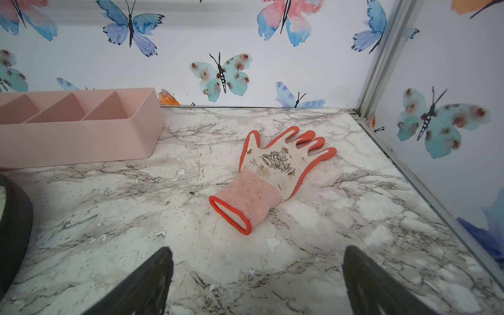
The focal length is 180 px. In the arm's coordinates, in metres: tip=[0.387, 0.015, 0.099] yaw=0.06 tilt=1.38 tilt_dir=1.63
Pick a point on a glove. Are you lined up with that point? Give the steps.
Glove: at (272, 168)
Going straight down, the gripper lands at: (250, 310)
Gap right in the image ≈ 0.029 m
Gap up in the image ≈ 0.152 m
Image right, in the arm's axes = (cos(yaw), sin(yaw)) = (cos(0.06), sin(0.06)) = (0.998, 0.060)
Image up, in the arm's axes = (-sin(yaw), cos(yaw)) = (-0.060, 0.998)
Move = gap right × image right + gap up × image up = 0.029 × (0.998, 0.060) + 0.152 × (-0.060, 0.998) = (0.020, 0.153) m
New position = tip + move = (0.387, 0.015) + (0.020, 0.153) = (0.407, 0.168) m
Distance to move = √(0.020² + 0.153²) = 0.154 m
Lined up (within 0.02 m)? 0.154 ≥ 0.02, so no
